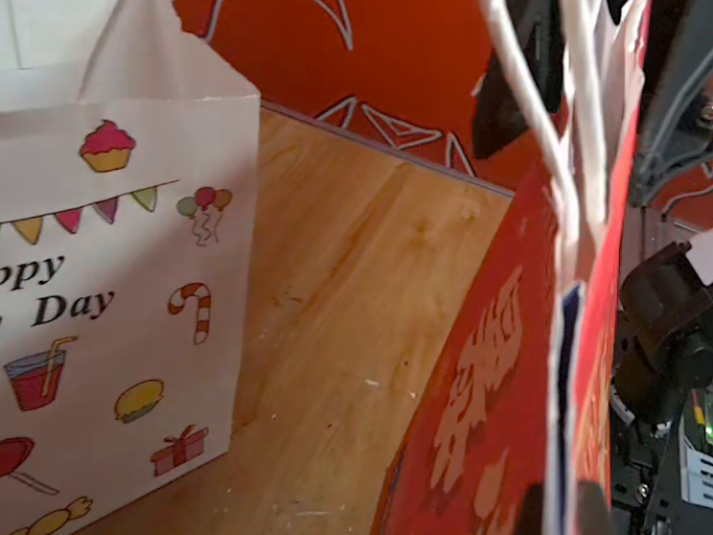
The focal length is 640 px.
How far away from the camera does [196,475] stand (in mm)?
503

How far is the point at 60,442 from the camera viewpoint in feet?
1.381

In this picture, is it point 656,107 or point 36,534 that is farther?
point 36,534

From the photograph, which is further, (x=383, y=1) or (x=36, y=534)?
(x=383, y=1)

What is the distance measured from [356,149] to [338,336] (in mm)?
268

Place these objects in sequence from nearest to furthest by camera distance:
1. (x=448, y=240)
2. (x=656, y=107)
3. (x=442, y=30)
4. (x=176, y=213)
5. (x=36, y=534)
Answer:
1. (x=656, y=107)
2. (x=176, y=213)
3. (x=36, y=534)
4. (x=448, y=240)
5. (x=442, y=30)

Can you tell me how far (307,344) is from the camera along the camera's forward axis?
1.899 ft

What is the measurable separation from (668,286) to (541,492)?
44.9cm

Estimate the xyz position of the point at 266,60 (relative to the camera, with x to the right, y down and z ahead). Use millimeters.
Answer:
(-110, -254, 884)

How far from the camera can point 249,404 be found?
539mm

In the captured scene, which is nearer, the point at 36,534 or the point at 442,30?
the point at 36,534

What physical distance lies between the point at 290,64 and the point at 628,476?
0.621 metres

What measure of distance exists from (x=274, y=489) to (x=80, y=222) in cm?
22.6

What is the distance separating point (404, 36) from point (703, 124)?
57.6cm

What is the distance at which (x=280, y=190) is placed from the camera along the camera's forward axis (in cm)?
71.1

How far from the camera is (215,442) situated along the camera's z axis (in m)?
0.497

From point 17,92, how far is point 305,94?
49.8 centimetres

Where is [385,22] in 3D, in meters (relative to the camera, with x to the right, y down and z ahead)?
(0.034, -0.280, 0.784)

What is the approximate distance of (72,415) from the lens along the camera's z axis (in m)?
0.413

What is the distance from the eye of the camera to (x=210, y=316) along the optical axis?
42.0 centimetres

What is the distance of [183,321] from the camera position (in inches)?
16.18

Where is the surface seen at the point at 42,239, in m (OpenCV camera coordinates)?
(-0.132, -0.017, 0.348)

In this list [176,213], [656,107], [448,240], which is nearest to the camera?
[656,107]
